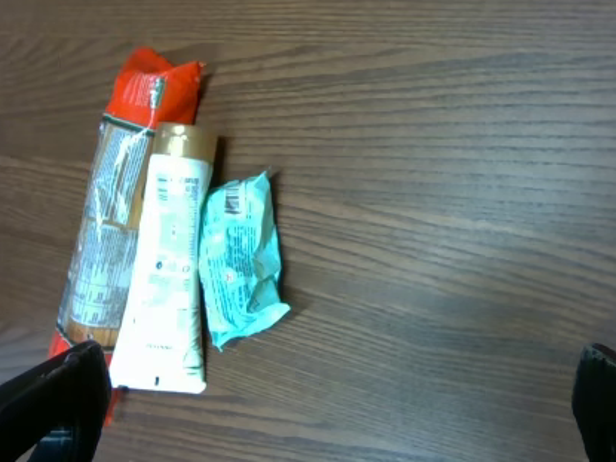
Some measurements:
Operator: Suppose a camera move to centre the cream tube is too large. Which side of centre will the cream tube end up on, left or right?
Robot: right
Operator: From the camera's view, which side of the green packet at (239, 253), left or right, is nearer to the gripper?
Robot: right
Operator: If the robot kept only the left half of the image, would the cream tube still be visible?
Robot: yes
